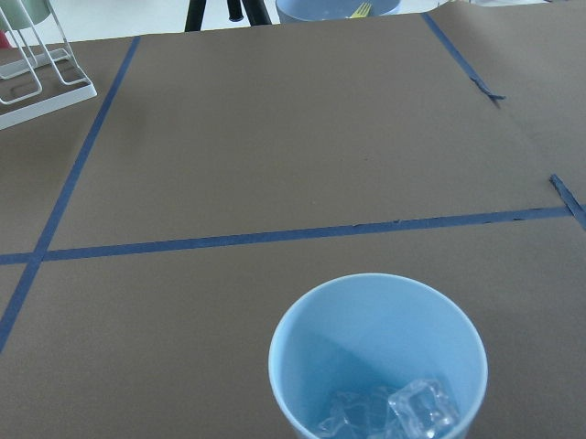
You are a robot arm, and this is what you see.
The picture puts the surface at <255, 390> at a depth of 24 cm.
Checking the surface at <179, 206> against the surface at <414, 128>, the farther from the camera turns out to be the surface at <414, 128>.
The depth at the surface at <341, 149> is 39 cm.
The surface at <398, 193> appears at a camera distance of 34 cm.
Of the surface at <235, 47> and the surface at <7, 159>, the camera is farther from the surface at <235, 47>.
